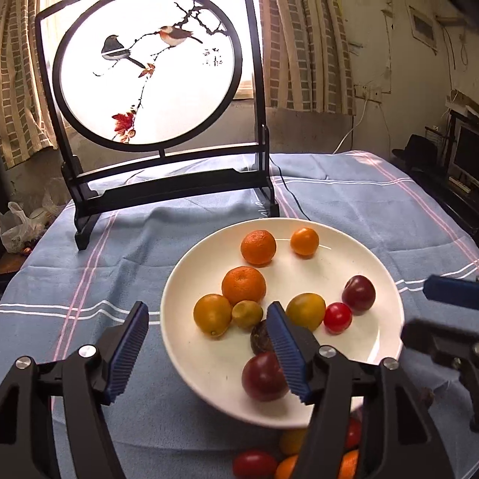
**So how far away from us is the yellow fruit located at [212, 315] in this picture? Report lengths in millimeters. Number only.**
200

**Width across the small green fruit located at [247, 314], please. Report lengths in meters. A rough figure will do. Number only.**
0.03

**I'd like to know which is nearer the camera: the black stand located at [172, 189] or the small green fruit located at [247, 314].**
small green fruit

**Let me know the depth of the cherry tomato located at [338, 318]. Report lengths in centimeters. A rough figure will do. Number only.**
19

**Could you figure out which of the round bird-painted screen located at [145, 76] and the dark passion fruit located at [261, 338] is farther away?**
round bird-painted screen

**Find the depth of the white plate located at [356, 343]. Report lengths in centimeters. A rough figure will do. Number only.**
18

